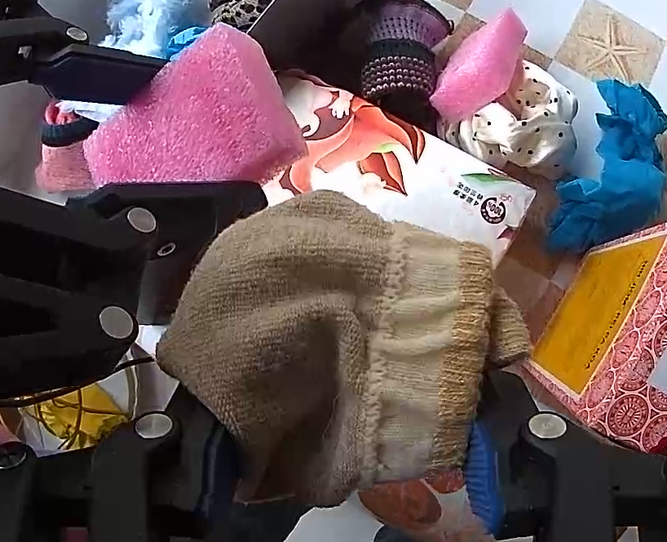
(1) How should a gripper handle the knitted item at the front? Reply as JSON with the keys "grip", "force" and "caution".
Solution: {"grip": "pinch the fabric between both jaws", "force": "gentle but firm", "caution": "avoid snagging or stretching the knit"}
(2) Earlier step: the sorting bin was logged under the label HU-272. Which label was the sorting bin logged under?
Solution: The sorting bin was logged under the label HU-272.
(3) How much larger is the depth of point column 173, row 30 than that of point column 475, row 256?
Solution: 20.7 cm
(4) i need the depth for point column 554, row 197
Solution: 27.4 cm
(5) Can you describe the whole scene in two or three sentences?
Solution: Black robotic grippers are working over a cluttered surface, with a knitted item held up close to the camera. Around it lie pink foam pieces, crumpled blue material, a polka-dot scrunchie and printed packaging. A tile with a starfish design shows near the top right.
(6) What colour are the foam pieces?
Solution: Pink
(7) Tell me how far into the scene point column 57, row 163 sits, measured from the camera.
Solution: 30.2 cm
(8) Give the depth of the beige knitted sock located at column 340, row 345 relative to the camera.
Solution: 8.8 cm
